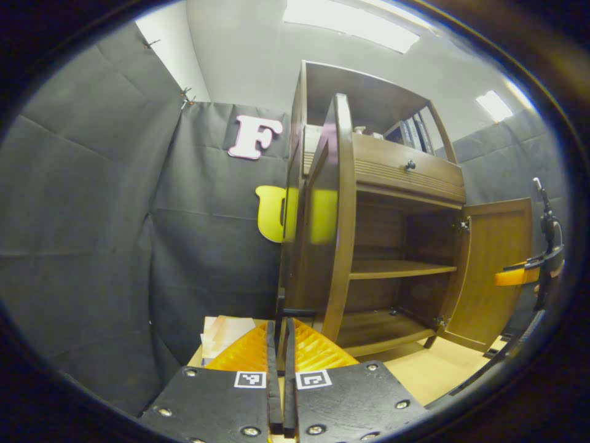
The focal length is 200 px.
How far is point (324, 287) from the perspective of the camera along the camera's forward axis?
5.42 inches

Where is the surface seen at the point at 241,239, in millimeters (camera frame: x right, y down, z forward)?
(-149, 56, 531)

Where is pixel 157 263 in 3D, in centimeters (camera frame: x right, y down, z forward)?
(-39.4, 13.7, 45.7)

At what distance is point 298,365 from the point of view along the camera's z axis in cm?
7.4

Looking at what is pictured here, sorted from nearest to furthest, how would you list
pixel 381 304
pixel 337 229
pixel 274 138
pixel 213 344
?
pixel 337 229
pixel 213 344
pixel 381 304
pixel 274 138

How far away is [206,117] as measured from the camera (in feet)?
1.739

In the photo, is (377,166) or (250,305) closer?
(377,166)

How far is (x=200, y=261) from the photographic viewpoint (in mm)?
494

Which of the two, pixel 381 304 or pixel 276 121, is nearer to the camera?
pixel 381 304

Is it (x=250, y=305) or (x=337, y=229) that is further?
(x=250, y=305)

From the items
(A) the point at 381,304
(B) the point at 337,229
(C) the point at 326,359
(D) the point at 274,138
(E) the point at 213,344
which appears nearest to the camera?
(C) the point at 326,359

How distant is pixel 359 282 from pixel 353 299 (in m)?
0.050

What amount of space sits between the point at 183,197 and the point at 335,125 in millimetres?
498

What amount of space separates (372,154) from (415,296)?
1.222ft

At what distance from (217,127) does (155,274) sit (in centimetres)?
55.8

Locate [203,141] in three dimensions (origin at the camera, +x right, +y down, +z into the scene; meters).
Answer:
(-0.281, -0.290, 0.521)

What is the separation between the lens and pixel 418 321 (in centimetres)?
32.1

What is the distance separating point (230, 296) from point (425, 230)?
1.825 ft

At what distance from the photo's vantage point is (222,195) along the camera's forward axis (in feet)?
1.725

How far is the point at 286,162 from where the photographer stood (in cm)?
59.4

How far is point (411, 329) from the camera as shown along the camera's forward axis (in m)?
0.294

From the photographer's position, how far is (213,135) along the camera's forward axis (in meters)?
0.533

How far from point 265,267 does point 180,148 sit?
493mm
